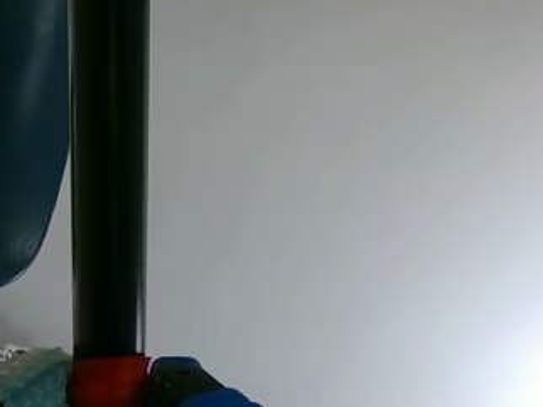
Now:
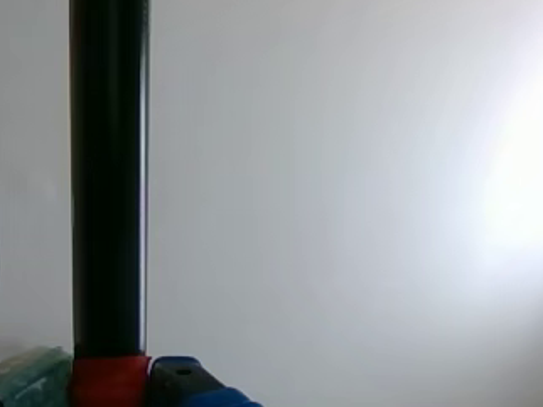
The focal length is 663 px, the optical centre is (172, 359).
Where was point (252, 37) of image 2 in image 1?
[374, 120]
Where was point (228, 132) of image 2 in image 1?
[308, 202]
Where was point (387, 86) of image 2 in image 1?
[480, 223]
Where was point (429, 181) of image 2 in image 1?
[477, 330]
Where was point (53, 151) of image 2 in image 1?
hidden
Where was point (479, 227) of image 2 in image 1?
[504, 393]
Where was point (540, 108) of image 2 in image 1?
out of view
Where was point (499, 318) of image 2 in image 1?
out of view
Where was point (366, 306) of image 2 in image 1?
out of view
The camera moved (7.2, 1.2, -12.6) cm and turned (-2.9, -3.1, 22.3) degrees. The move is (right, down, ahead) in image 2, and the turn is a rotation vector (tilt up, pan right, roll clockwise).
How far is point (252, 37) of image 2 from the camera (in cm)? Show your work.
Match in image 1: (374, 120)
Lens distortion: small
Corrected for the turn = (374, 120) rotated by (2.9, 3.1, -22.3) degrees = (301, 10)
Parallax in x = 301 − 252 = 49 px
Pixels from centre = 301 − 172 = 129 px
Depth = (focal length × move right − pixels from centre × move ahead) ÷ parallax = (663 × 7.2 − 129 × (-12.6)) ÷ 49 = (4773.6 − (-1625.4)) ÷ 49 = 6399 ÷ 49 = 130.6 cm
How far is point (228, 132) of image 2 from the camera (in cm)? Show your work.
Match in image 1: (308, 202)
Lens distortion: small
Corrected for the turn = (308, 202) rotated by (2.9, 3.1, -22.3) degrees = (269, 117)
Parallax in x = 269 − 228 = 41 px
Pixels from centre = 269 − 172 = 97 px
Depth = (focal length × move right − pixels from centre × move ahead) ÷ parallax = (663 × 7.2 − 97 × (-12.6)) ÷ 41 = (4773.6 − (-1222.2)) ÷ 41 = 5995.8 ÷ 41 = 146.2 cm
